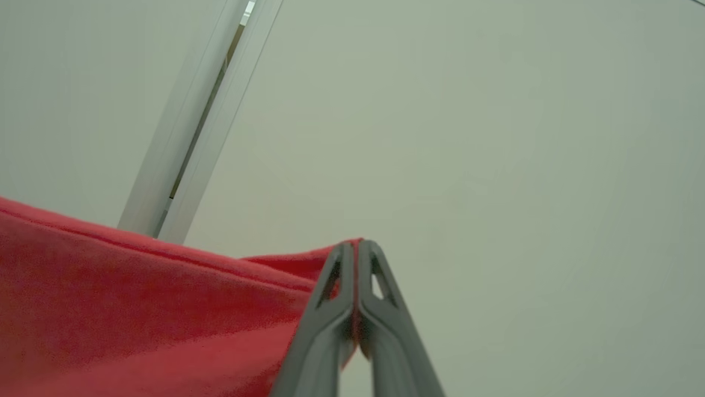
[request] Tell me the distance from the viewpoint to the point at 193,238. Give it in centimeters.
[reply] 42.6 cm
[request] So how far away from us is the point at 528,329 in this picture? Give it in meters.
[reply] 0.442 m
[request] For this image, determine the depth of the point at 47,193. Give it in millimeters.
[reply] 428 mm
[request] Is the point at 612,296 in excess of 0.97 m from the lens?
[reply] no
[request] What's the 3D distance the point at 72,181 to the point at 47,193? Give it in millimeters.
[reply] 33 mm
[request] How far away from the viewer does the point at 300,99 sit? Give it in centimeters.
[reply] 45.8 cm
